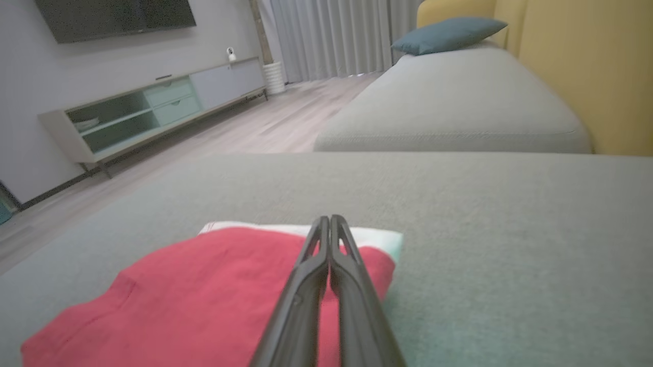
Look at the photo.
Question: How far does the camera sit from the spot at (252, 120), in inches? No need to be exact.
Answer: Approximately 91 inches.

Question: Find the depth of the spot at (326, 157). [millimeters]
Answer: Approximately 391 millimeters.

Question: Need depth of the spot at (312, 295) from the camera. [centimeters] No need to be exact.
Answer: Approximately 7 centimeters.

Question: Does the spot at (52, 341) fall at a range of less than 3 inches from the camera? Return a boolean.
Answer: False

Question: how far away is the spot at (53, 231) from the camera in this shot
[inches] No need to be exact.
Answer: Approximately 48 inches.

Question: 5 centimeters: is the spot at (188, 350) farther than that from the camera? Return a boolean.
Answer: True

